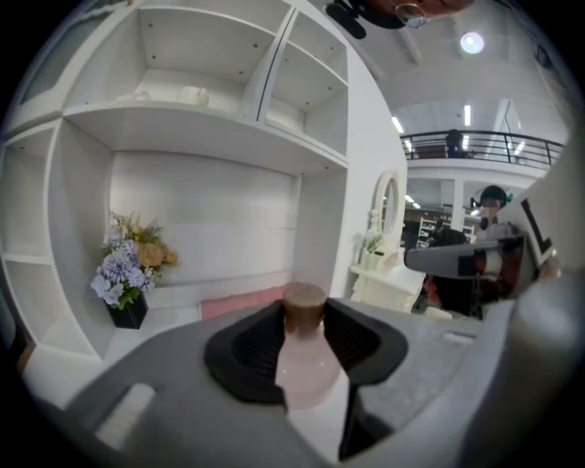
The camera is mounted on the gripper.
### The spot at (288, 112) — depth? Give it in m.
0.481 m

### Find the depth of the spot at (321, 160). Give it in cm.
37.3 cm

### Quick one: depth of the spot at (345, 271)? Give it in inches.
38.3 in

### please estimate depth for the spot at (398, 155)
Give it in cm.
136.5 cm

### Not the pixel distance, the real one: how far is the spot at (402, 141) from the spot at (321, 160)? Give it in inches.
179.6 in

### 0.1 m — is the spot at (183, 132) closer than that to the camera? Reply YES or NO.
NO

